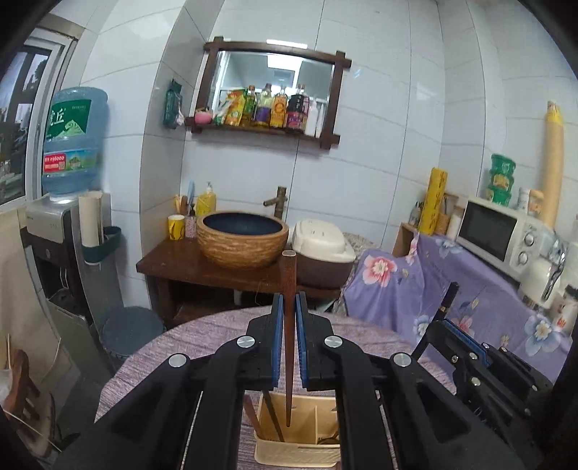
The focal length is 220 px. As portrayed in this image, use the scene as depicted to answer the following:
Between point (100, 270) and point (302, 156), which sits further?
point (302, 156)

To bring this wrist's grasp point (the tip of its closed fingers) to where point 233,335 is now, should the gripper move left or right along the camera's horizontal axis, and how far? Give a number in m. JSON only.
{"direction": "left", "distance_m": 0.135}

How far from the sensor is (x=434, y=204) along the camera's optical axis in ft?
3.177

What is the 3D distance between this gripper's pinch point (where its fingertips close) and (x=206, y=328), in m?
0.455

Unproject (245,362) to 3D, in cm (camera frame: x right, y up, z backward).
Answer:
(-1.6, -4.3, -7.1)

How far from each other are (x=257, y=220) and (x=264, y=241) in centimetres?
29.5

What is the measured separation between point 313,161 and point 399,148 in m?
0.519

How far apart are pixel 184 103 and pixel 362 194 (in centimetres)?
105.2

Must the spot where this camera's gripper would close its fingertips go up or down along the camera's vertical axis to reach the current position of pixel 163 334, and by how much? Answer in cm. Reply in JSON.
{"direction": "down", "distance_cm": 18.5}

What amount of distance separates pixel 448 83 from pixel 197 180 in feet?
5.555

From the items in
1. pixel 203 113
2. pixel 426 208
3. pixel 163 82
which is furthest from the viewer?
pixel 426 208

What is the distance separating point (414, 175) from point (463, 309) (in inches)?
32.48

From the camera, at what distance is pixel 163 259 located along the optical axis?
0.777 m

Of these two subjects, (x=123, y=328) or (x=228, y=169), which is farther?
(x=228, y=169)

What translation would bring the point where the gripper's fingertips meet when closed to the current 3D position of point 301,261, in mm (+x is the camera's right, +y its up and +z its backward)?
(40, -29, -614)

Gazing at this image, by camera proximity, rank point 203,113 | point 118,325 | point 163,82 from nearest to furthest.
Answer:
point 163,82 → point 118,325 → point 203,113

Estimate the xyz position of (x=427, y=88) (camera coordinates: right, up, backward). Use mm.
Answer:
(859, 964, -928)

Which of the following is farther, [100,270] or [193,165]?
[193,165]

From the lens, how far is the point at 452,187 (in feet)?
3.253

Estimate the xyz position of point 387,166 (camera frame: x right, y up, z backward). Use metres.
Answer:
(0.550, 0.428, -1.104)

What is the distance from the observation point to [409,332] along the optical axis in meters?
0.797

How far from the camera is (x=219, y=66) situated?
85.5 cm

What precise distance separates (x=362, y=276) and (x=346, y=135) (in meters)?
0.724

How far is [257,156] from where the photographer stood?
3.430 ft

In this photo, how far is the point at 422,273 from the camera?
0.934 meters

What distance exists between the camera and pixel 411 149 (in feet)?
3.523

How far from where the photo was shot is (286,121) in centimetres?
90.1
